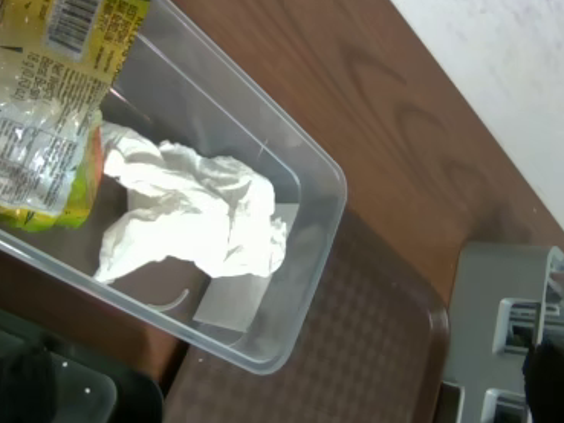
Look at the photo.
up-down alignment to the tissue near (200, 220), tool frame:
down 68 mm
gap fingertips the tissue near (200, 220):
197 mm
